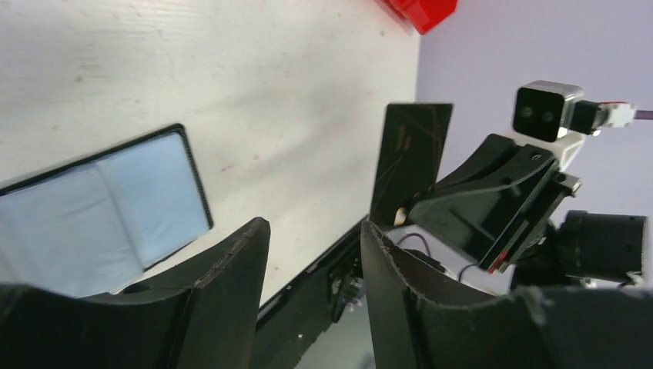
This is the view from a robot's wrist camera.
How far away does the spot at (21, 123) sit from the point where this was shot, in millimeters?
It's 190 millimeters away.
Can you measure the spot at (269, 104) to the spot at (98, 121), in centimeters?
roughly 16.9 centimeters
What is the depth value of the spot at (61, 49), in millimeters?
Depth: 196 millimeters.
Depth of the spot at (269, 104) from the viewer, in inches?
It's about 14.0 inches away.
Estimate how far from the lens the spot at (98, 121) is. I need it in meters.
I'd say 0.222 meters.
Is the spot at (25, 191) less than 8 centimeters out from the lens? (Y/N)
N
